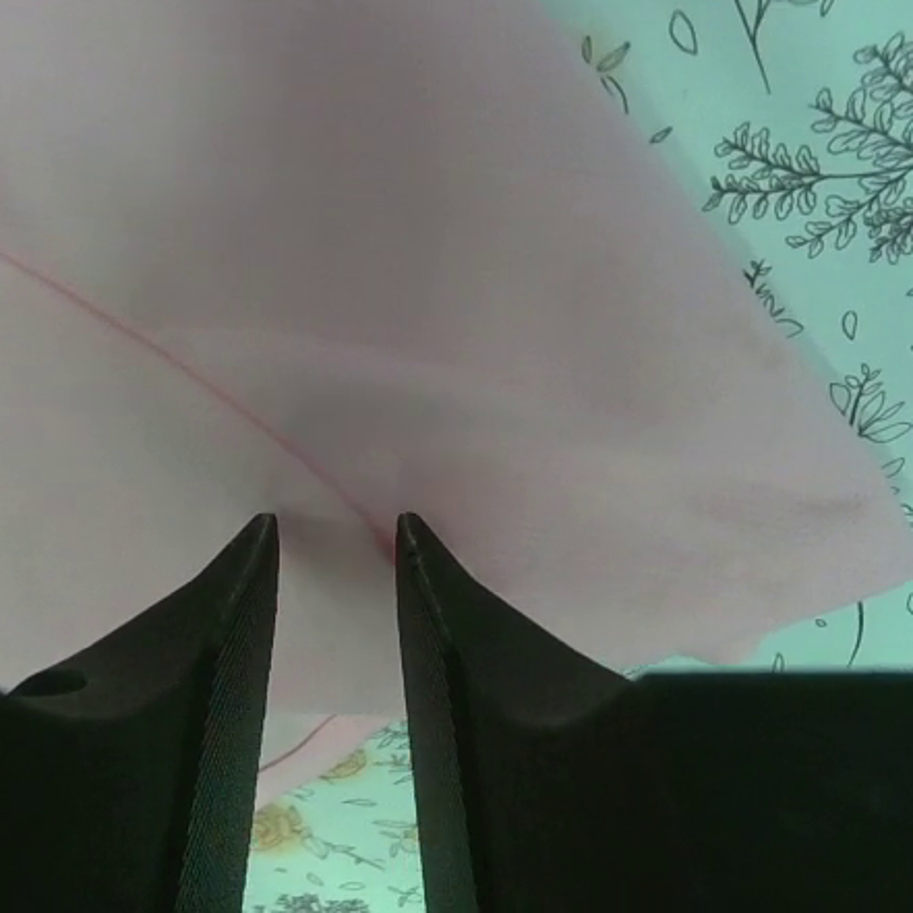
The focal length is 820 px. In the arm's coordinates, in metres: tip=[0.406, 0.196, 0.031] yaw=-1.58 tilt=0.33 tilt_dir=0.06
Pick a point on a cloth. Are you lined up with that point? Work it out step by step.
Cloth: at (108, 241)
Where the gripper would land: (337, 479)
Error right in the picture: about -0.037 m
Error up in the picture: about 0.050 m
Picture right, in the arm's axes = (cos(yaw), sin(yaw)) = (cos(-1.58), sin(-1.58)) = (-0.009, -1.000)
Picture up, in the arm's axes = (-sin(yaw), cos(yaw)) = (1.000, -0.009)
Move = error right * picture right + error up * picture up = -0.037 * (-0.009, -1.000) + 0.050 * (1.000, -0.009) = (0.050, 0.037) m
Goal = tip + move = (0.406, 0.196) + (0.050, 0.037) = (0.456, 0.233) m
Distance to move = sqrt(0.050^2 + 0.037^2) = 0.062 m
Lined up (within 0.02 m)? 0.062 >= 0.02, so no
